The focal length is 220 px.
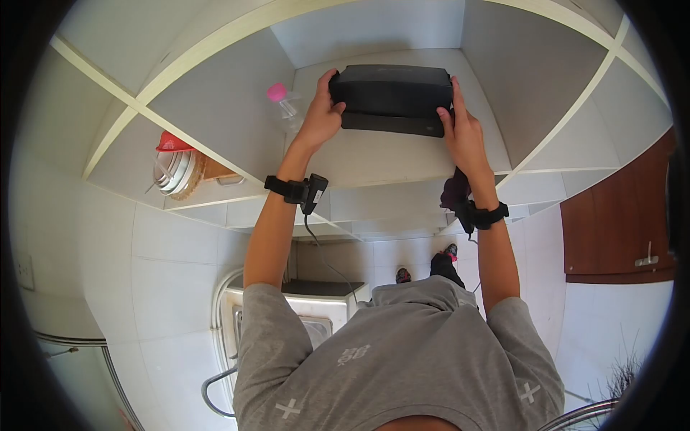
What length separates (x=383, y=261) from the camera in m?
1.444

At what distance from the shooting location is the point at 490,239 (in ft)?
1.003

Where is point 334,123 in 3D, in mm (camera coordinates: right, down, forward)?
(-20, -124, 326)

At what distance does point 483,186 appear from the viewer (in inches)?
11.77

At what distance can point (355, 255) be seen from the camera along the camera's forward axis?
1492 mm

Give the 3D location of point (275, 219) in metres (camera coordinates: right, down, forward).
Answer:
(-0.109, 0.024, 0.326)

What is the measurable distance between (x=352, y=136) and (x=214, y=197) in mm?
381

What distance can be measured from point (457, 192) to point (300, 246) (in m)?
1.352

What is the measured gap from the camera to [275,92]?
1.012ft

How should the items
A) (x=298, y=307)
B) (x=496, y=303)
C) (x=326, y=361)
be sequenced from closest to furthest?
(x=326, y=361)
(x=496, y=303)
(x=298, y=307)

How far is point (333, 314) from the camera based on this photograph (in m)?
0.713

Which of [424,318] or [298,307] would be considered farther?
[298,307]

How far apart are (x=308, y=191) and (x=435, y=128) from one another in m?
0.248

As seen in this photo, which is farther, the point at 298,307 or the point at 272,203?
the point at 298,307

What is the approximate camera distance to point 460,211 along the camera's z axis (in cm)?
37.4

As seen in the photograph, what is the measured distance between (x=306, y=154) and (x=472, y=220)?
0.995 ft

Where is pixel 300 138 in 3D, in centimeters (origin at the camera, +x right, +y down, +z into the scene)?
(-7.0, -9.9, 31.9)

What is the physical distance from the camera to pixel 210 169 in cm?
48.1

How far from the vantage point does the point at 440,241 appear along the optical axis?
55.20 inches

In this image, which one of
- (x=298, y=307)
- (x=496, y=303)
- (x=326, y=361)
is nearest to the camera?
(x=326, y=361)

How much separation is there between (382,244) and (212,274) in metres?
1.045

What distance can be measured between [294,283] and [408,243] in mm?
876
